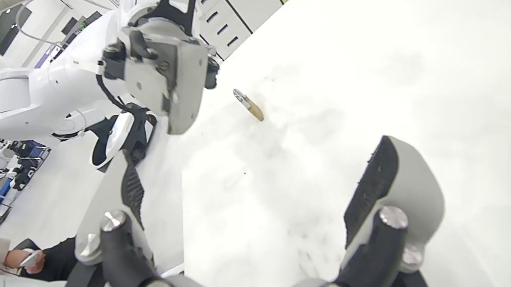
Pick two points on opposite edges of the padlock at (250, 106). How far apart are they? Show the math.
Actual size ~ 7.2 cm
Endpoints: (233, 89), (263, 119)
Size in the image = sqrt((263 - 233)**2 + (119 - 89)**2) = 42 px
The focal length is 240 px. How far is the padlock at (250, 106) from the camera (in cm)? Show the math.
Distance from the camera = focal length * actual size / size in the image = 240 * 7.2 / 42 = 41.1 cm
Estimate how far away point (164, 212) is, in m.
1.726
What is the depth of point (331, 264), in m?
0.219
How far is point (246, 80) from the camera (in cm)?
50.7
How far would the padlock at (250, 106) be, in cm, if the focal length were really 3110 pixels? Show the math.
Distance from the camera = focal length * actual size / size in the image = 3110 * 7.2 / 42 = 533.1 cm
